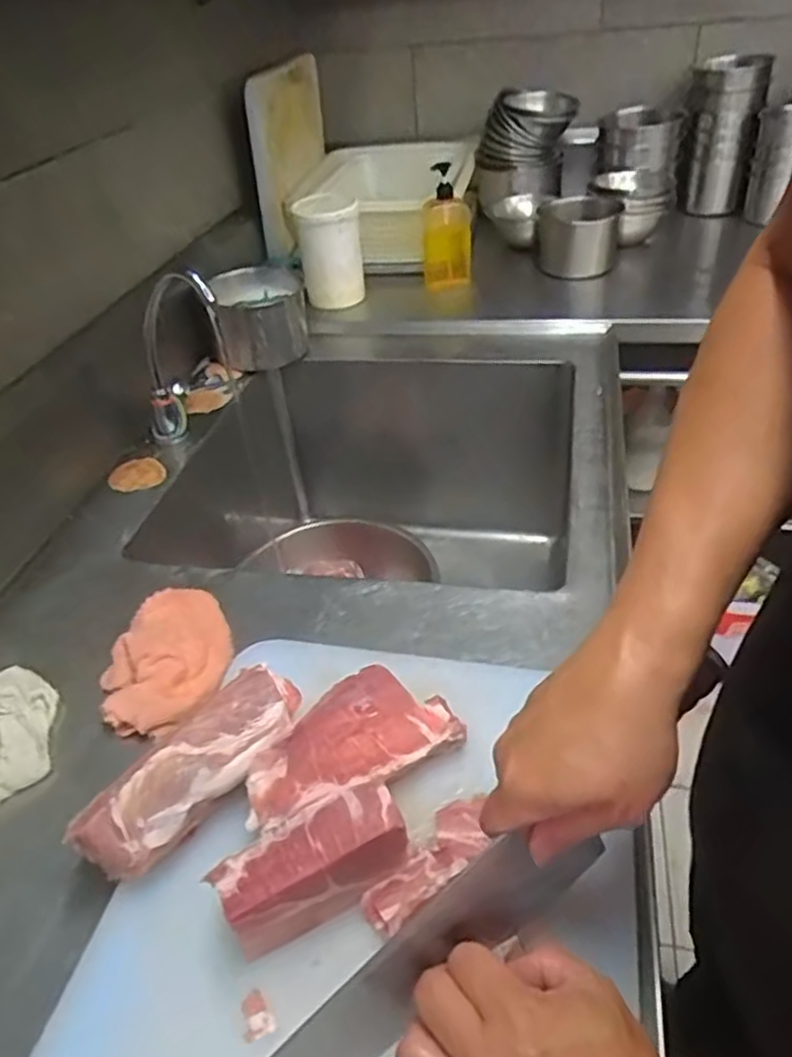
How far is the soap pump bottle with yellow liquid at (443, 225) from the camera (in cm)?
129.6
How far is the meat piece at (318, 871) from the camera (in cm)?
46.1
